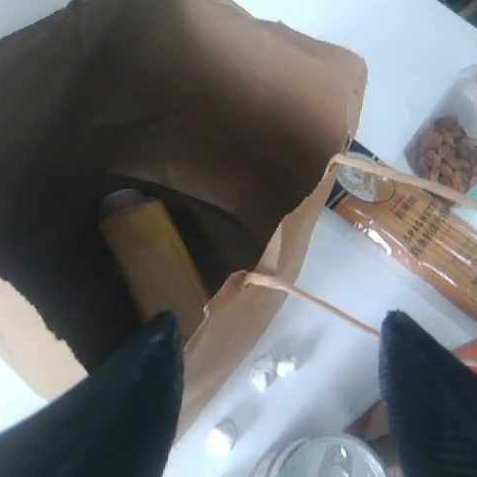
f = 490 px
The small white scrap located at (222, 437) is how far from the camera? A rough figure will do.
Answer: Approximately 39 cm.
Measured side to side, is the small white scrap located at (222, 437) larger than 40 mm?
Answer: Nope.
